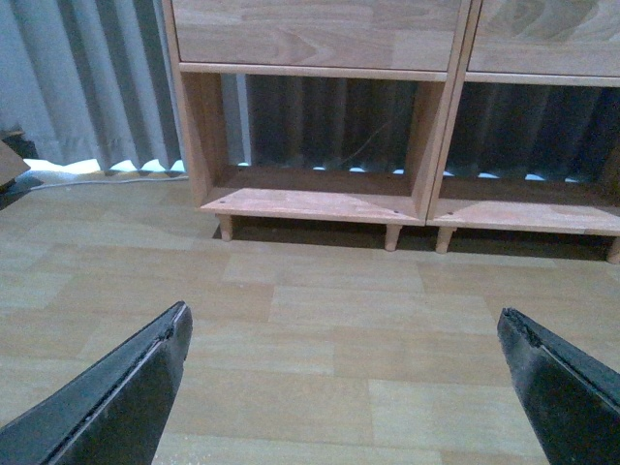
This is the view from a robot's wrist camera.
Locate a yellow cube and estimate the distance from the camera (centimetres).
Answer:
yellow cube not found
